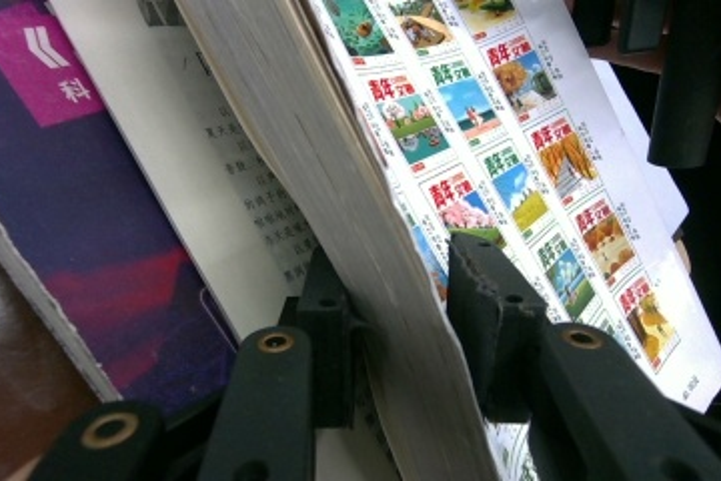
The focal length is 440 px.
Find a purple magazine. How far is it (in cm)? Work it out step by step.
Position in the image: (31, 139)
Edge pixels: (9, 236), (137, 164)
Size in pixels = sqrt((137 - 9)^2 + (236 - 164)^2) = 147 px
True size: about 2.9 cm
Depth = focal length * true size / size in pixels = 440 * 2.9 / 147 = 8.7 cm
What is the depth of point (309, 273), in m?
0.090
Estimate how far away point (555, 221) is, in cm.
18.5
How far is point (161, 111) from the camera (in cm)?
10.6
